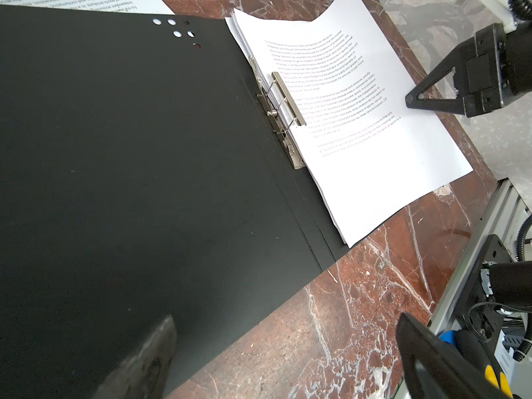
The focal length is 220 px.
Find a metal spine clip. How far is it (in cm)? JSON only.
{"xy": [280, 128], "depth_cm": 26.1}
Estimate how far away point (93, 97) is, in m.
0.19
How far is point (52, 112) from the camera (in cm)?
17.0
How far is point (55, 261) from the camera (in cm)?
14.6
